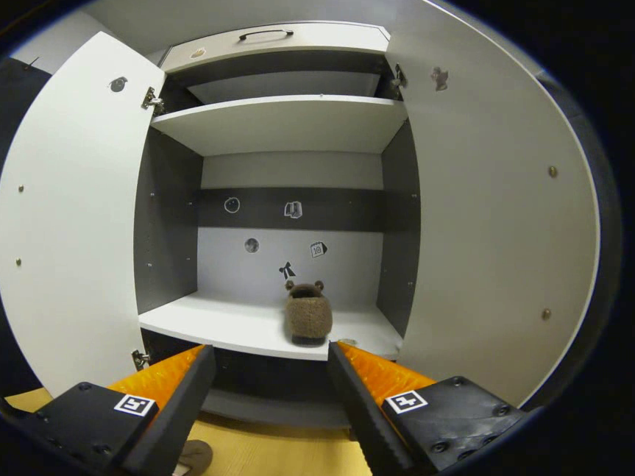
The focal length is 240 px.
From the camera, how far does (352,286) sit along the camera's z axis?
1.914 ft

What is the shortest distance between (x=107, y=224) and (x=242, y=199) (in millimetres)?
372

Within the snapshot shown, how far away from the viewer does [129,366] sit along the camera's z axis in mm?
257

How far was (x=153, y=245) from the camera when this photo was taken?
39.2cm

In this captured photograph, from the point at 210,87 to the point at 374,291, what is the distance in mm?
745

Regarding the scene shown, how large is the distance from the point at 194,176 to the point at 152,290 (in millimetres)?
365

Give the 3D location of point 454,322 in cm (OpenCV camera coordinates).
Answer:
(14.2, 9.1, 19.1)

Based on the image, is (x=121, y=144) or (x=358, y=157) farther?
(x=358, y=157)

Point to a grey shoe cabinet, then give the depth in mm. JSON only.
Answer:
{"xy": [282, 122], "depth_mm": 426}

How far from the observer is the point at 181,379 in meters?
0.083

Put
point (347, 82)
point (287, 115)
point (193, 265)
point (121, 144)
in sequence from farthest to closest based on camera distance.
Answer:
point (193, 265) → point (347, 82) → point (287, 115) → point (121, 144)

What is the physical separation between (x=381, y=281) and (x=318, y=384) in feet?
1.059

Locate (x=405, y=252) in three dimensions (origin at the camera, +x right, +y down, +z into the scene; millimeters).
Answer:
(166, 29, 415)

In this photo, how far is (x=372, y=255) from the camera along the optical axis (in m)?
0.584

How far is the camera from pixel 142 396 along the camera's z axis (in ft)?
0.188

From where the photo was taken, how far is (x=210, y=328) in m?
0.353

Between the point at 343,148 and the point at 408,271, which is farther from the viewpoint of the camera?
the point at 343,148

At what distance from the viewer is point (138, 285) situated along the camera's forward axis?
337mm
